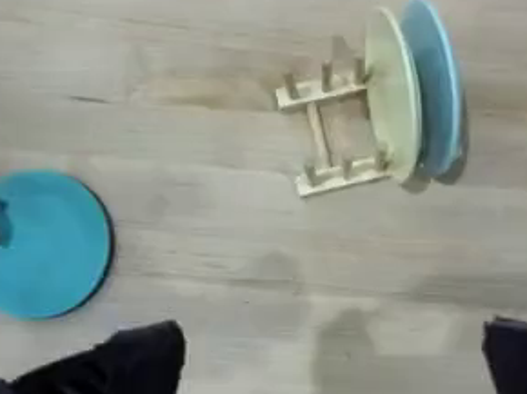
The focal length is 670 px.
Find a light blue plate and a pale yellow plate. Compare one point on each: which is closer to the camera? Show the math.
Light blue plate: at (37, 275), depth ≈ 51.2 cm
Pale yellow plate: at (391, 84), depth ≈ 43.9 cm
Depths: 43.9 < 51.2
Answer: pale yellow plate
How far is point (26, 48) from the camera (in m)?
0.524
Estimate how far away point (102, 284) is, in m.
0.514
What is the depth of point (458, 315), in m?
0.502
